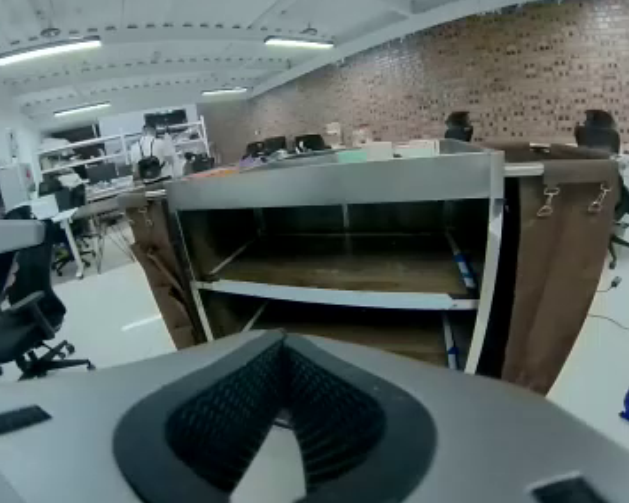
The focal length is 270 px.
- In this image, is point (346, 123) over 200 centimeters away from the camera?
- yes
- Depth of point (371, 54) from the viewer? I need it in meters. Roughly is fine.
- The camera is 3.39 meters from point (371, 54).
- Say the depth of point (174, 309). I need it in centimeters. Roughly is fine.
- About 89 centimeters from the camera.
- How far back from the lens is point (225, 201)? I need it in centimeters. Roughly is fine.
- About 58 centimeters from the camera.
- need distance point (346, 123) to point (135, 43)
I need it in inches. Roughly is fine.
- Around 135 inches, point to point.
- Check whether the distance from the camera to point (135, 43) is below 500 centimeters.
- yes
